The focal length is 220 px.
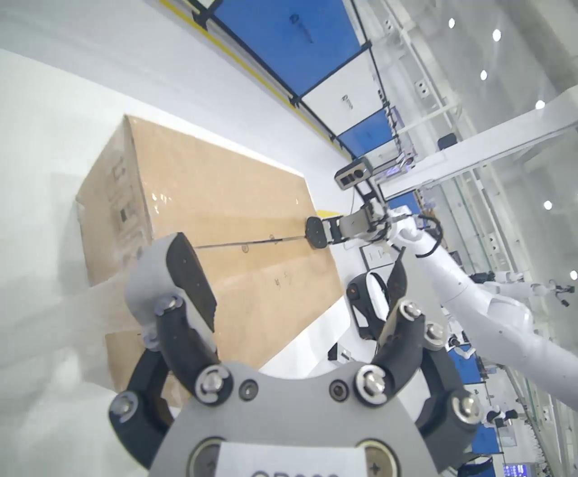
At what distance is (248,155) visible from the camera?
0.57 meters

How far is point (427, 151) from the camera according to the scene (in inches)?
260.43

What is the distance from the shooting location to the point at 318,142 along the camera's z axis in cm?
339.4

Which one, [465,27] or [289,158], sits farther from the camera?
[465,27]

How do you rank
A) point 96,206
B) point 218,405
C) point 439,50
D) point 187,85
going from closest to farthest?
point 218,405, point 96,206, point 187,85, point 439,50

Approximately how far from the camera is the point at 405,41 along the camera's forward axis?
490.3cm

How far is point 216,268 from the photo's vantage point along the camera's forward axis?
20.1cm

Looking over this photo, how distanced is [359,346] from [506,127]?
7.08 metres

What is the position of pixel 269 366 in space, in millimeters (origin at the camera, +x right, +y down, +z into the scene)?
(-48, 244, 405)

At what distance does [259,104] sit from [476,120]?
6.94 metres

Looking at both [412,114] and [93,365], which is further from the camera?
[412,114]

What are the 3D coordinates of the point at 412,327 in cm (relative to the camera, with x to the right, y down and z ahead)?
(4.2, 3.1, 7.5)

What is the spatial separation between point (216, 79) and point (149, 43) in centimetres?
54.7

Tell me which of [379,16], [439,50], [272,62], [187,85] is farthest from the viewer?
[439,50]

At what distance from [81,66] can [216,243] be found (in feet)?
4.49

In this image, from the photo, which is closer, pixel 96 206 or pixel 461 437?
pixel 461 437

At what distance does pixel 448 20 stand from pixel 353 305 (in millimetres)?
7599

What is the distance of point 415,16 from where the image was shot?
5086 millimetres

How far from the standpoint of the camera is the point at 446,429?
60mm

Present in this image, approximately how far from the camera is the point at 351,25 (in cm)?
208.2

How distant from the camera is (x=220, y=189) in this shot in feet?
0.77

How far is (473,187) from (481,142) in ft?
5.63

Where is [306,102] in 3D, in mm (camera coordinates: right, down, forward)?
(170, -1917, 3001)
